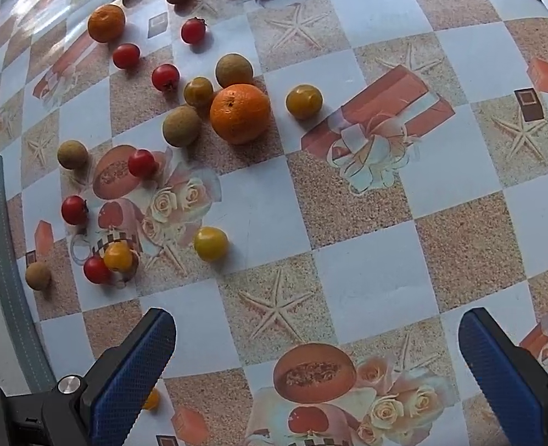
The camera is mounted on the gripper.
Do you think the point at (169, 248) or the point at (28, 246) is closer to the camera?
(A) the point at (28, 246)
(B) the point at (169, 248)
B
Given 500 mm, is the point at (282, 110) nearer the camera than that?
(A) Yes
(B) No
A
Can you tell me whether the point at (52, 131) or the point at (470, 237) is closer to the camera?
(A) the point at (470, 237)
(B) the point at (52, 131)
A
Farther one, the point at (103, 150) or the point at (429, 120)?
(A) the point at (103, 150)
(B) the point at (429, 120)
A
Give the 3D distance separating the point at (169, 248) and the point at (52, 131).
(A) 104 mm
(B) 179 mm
B
